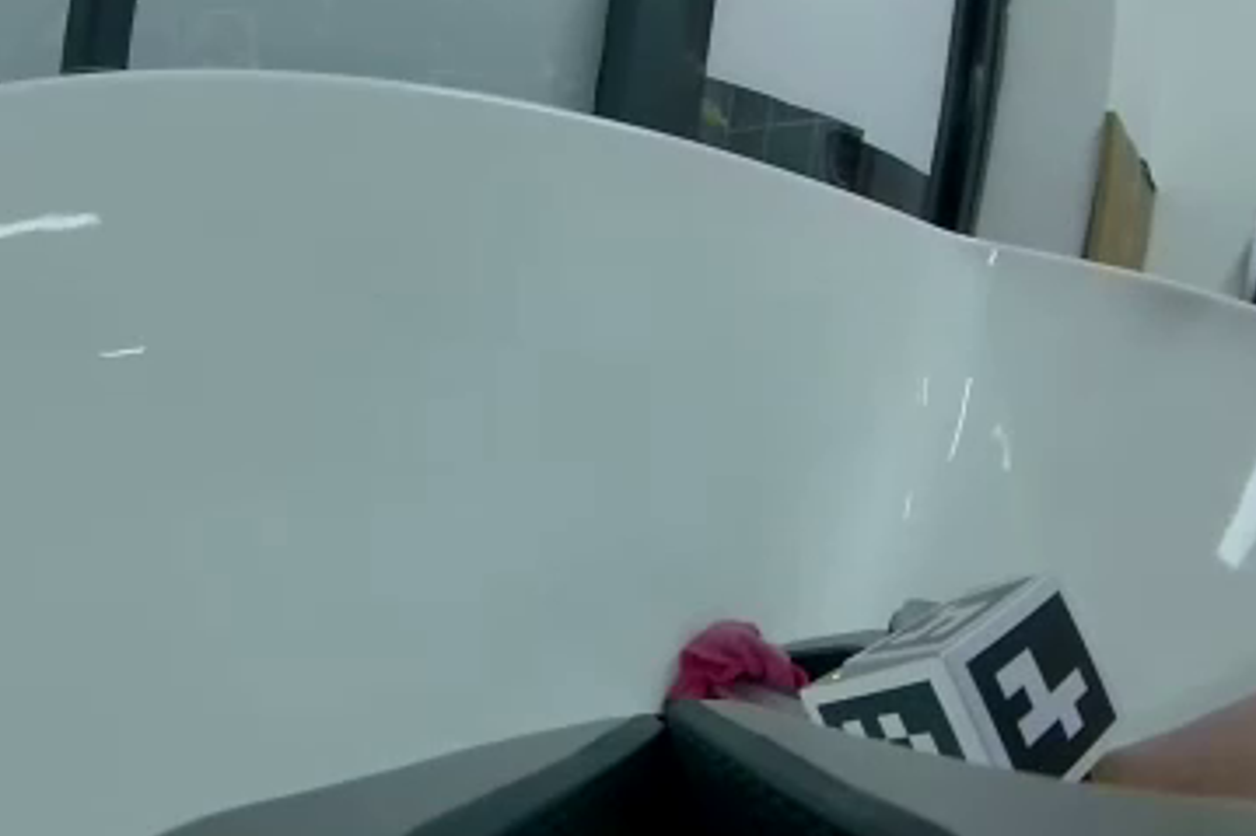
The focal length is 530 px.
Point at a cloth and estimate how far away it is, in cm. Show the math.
Position in the image: (739, 662)
Endpoints: (675, 661), (791, 658)
Size in the image = √((791 − 675)² + (661 − 658)²) = 116 px
True size ≈ 6.4 cm
Depth = focal length × true size / size in the image = 530 × 6.4 / 116 = 29.2 cm
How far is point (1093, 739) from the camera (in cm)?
13.0
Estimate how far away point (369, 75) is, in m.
0.502
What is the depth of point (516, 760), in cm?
8.3
